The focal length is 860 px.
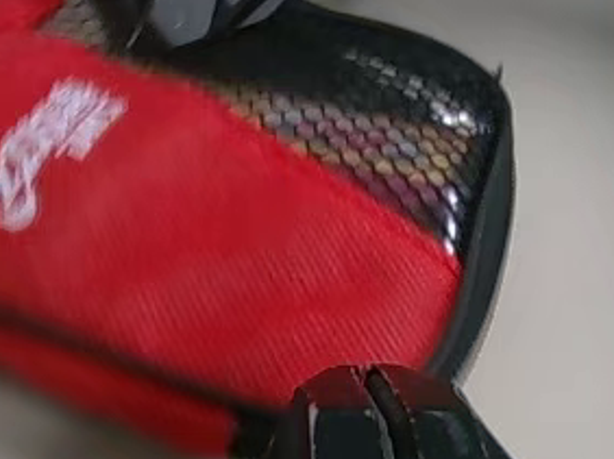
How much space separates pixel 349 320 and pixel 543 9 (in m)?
0.162

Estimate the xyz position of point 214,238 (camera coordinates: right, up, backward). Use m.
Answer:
(-0.016, -0.002, -0.146)

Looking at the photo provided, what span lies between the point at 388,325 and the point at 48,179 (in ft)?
0.205

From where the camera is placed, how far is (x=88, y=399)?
0.133 m

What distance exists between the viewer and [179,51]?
0.593 feet

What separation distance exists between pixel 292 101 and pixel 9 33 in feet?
0.183

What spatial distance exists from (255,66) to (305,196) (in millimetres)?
39

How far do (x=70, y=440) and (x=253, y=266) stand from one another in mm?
45

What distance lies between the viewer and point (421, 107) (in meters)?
0.176

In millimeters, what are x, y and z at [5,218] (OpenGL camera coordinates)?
(-50, 2, -141)

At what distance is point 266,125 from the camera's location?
17.0cm

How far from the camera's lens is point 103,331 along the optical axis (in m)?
0.133

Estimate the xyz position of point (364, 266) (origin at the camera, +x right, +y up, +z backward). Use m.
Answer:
(0.010, -0.007, -0.148)

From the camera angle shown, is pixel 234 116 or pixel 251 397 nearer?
pixel 251 397

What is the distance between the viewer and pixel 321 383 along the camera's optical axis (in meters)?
0.084

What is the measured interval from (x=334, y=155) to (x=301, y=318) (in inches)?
1.56

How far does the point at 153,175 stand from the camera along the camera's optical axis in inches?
5.97

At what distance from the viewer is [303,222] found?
15.1 centimetres

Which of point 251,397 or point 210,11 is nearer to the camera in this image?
point 251,397

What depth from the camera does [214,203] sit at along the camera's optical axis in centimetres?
15.0
